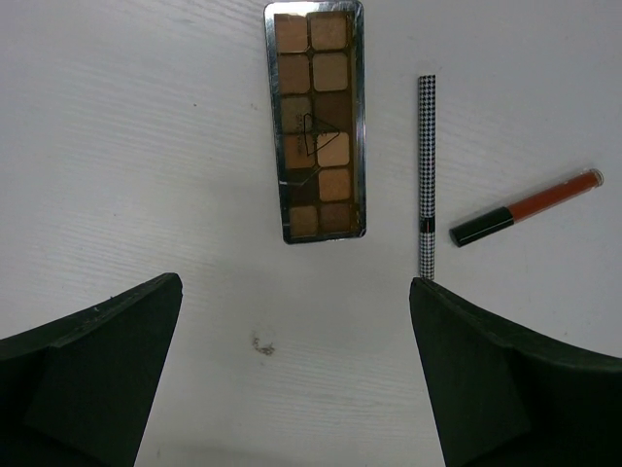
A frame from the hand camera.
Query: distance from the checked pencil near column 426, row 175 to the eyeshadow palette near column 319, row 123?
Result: Approx. 0.073 meters.
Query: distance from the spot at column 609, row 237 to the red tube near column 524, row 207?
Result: Approx. 0.085 meters.
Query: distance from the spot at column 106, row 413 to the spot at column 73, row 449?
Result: Approx. 0.013 meters.
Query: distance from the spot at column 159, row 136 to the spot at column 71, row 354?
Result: Approx. 0.154 meters.
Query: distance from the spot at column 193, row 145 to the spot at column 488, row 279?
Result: Approx. 0.216 meters.
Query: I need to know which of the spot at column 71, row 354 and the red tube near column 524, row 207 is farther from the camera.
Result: The red tube near column 524, row 207.
